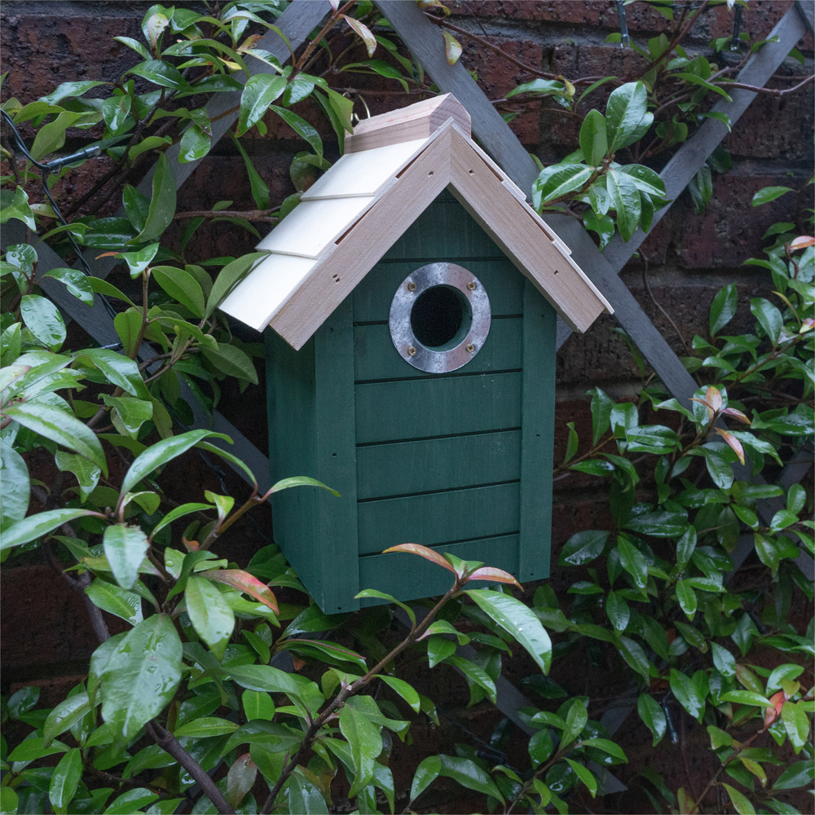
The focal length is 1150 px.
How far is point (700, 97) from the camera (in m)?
0.83
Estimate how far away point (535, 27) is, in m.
0.82
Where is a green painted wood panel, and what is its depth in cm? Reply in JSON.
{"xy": [318, 456], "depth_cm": 62.2}
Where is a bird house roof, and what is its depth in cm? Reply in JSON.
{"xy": [386, 211], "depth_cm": 59.6}
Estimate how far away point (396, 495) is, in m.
0.65
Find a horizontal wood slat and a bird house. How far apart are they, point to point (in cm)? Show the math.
Horizontal wood slat: at (399, 270), depth ≈ 62.7 cm
Bird house: at (412, 360), depth ≈ 63.5 cm
Offset in the image plane ≈ 5.0 cm
Depth offset = 63.5 − 62.7 = 0.8 cm
Total distance = √(offset in the image plane² + depth offset²) = √(5.0² + 0.8²) = 5.1 cm
